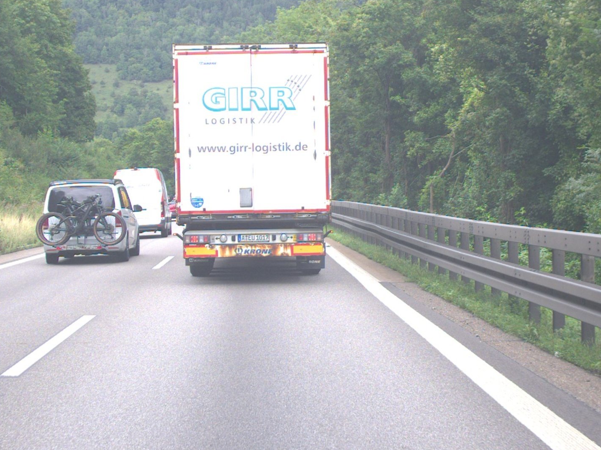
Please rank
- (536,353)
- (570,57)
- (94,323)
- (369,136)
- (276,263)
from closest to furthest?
(536,353), (94,323), (276,263), (570,57), (369,136)

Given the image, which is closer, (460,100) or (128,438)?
(128,438)

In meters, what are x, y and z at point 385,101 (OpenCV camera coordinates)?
(4.13, -6.00, 70.60)

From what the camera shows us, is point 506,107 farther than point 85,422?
Yes

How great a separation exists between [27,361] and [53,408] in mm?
2946

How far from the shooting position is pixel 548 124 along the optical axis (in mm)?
41464

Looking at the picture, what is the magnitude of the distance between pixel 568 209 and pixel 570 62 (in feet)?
13.7

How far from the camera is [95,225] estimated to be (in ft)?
103

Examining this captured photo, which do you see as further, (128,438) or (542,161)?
(542,161)

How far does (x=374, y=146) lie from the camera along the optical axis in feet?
251

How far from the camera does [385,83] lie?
71.6 m

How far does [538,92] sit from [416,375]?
109ft

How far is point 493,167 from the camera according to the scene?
1853 inches

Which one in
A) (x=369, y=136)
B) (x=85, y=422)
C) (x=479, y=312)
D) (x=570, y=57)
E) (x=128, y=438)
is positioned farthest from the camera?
(x=369, y=136)

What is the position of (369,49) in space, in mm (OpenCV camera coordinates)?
(3174, -8022, 66334)

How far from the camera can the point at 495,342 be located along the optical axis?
15091 millimetres

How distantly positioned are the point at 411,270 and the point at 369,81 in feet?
146

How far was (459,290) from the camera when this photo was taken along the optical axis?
70.0ft

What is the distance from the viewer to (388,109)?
76008 millimetres

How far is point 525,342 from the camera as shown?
1477 centimetres

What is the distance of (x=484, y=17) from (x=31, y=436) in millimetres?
35612

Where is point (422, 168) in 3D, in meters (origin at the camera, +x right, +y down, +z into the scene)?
(5.62, -2.59, 66.68)

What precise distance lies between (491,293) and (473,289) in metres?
0.56
